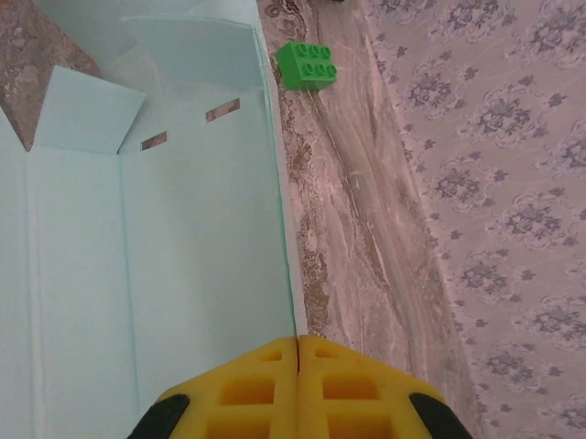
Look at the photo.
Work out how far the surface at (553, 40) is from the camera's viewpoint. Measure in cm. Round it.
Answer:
Depth: 33 centimetres.
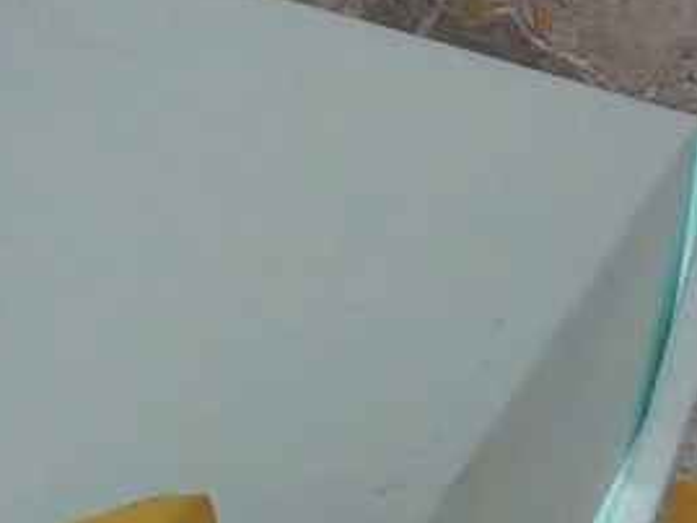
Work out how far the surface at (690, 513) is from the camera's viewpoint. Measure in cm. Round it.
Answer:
Depth: 9 centimetres.
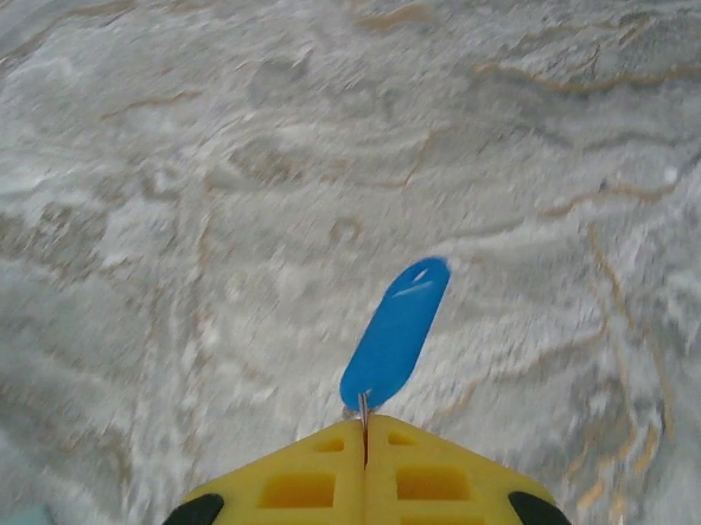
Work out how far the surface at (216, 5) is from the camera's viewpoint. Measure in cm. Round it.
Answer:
Depth: 23 centimetres.
